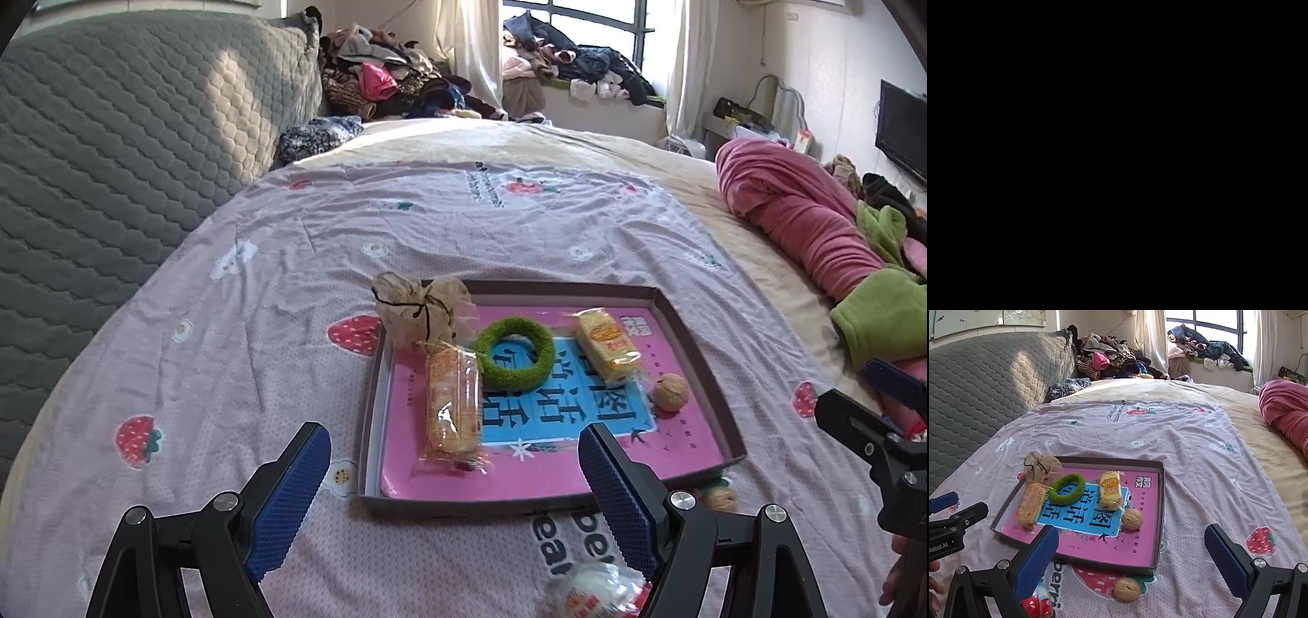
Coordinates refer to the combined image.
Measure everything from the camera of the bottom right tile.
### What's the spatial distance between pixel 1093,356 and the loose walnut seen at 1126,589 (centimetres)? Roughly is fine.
roughly 184 centimetres

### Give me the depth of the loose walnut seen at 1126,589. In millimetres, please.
roughly 175 millimetres

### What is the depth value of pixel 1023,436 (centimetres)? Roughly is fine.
roughly 60 centimetres

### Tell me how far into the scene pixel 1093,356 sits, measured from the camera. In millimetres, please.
roughly 1525 millimetres

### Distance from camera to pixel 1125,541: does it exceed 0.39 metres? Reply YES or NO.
NO

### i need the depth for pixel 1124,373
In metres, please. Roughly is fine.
roughly 1.63 metres

